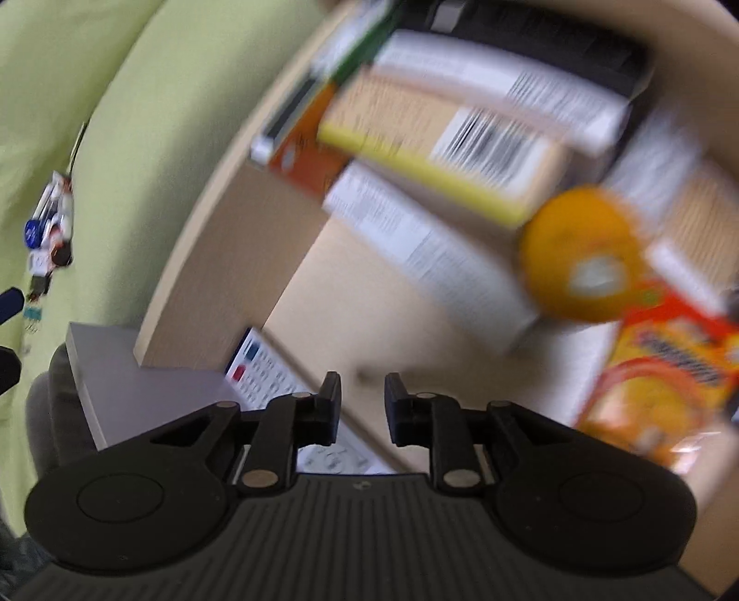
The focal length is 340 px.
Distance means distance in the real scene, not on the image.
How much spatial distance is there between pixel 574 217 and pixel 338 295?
0.173 meters

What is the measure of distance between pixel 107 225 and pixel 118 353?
0.249 metres

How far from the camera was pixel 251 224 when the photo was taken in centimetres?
22.2

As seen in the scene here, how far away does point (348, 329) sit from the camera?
0.243 metres

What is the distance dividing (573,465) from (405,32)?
23.0 cm

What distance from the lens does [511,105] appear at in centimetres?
13.8

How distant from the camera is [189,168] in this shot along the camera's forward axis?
346mm

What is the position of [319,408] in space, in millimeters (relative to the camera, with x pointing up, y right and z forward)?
(-37, -15, 109)

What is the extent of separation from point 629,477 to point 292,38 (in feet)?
1.519

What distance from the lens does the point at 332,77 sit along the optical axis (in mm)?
179

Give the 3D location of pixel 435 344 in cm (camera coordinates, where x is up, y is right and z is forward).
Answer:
(-3.1, 4.3, 21.3)

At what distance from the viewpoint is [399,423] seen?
106 millimetres

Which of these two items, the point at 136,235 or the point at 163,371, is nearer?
the point at 163,371

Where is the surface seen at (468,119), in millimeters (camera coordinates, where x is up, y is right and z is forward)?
(83, 48, 147)

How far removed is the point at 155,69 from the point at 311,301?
0.462 m

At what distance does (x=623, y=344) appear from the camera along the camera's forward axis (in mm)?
150

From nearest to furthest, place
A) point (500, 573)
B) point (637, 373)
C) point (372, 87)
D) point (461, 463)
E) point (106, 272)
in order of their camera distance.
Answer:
point (500, 573)
point (461, 463)
point (637, 373)
point (372, 87)
point (106, 272)

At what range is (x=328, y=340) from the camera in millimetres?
247

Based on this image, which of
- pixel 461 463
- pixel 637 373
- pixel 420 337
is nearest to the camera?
pixel 461 463

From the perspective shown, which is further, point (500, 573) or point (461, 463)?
point (461, 463)

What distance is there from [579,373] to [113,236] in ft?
1.512

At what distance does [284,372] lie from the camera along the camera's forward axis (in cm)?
23.1
